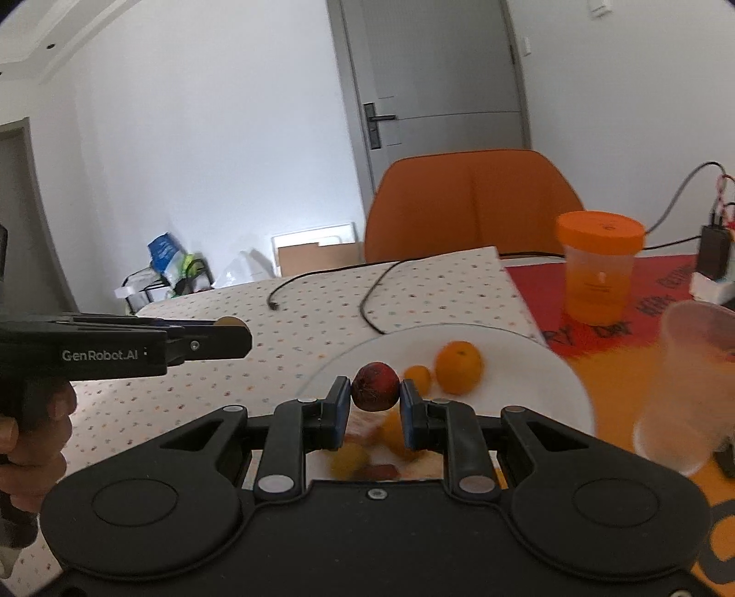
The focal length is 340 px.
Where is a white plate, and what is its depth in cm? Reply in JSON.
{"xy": [524, 374], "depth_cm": 23.7}
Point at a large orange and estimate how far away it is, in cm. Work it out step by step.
Location: (458, 365)
Opposite edges: (434, 368), (483, 368)
Apparent size = 483 − 434 = 49 px
Actual size ≈ 3.7 cm
Distance from the camera = focal length × actual size / apparent size = 340 × 3.7 / 49 = 25.7 cm
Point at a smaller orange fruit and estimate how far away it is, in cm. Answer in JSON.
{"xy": [391, 432], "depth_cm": 20.4}
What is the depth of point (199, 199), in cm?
168.0
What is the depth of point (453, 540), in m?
0.04
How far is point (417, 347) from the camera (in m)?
0.28
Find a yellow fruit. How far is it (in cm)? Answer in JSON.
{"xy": [350, 457], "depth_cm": 19.6}
